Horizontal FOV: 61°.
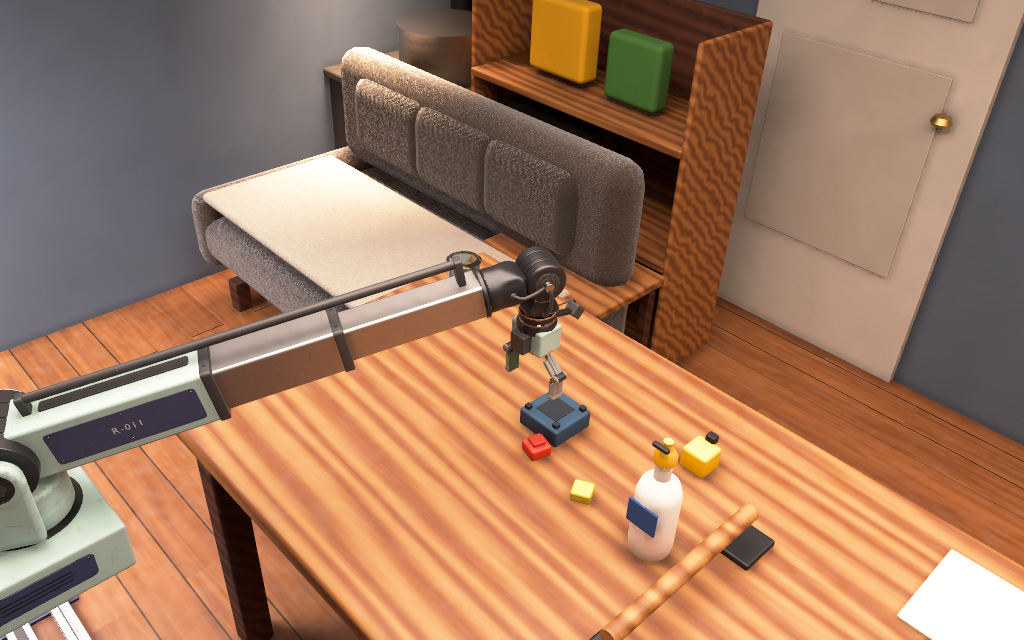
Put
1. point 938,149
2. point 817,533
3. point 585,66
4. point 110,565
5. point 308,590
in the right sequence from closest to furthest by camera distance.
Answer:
point 110,565 → point 817,533 → point 308,590 → point 938,149 → point 585,66

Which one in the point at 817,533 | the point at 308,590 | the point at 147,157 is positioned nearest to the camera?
the point at 817,533

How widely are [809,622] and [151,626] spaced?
1.64 metres

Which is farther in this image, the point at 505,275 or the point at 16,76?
the point at 16,76

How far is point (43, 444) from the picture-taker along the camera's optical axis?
1226 millimetres

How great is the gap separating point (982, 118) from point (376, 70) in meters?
2.00

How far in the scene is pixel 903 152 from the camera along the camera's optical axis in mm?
2754

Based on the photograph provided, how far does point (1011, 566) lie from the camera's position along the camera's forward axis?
4.763 feet

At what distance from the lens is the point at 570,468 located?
160.4 centimetres

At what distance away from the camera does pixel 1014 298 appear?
8.901 feet

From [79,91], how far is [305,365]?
2.10 meters

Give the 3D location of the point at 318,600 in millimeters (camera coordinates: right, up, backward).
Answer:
(-508, -736, -2270)

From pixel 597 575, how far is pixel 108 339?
2.41m

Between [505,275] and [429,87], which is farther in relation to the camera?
[429,87]

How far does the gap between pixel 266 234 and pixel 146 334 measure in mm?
728

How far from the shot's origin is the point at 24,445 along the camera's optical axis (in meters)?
1.22

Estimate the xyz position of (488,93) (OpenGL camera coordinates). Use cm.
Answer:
(-8.8, 84.6, -323.2)

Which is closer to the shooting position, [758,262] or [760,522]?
[760,522]

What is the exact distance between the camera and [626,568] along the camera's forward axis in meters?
1.42

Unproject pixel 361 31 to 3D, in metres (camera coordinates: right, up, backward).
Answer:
(-0.615, 1.179, -3.538)

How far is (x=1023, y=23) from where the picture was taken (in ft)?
7.92

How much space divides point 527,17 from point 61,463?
246.1 centimetres

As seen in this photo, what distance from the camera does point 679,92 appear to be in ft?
9.63
